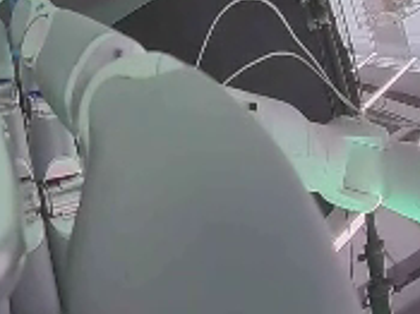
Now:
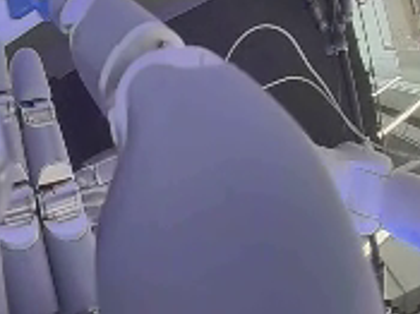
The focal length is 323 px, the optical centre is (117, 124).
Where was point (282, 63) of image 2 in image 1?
[266, 38]
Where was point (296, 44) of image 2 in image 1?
[281, 16]
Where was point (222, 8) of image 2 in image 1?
out of view
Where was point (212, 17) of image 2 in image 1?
out of view
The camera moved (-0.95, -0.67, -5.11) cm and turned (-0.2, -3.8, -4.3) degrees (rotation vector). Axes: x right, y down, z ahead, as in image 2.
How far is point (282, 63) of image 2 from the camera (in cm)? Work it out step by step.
In image 1: (266, 38)
Lens distortion: too large to triangulate
Depth ≈ 67.6 cm
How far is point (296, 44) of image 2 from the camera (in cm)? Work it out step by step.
In image 1: (281, 16)
Lens distortion: too large to triangulate
Depth ≈ 66.4 cm
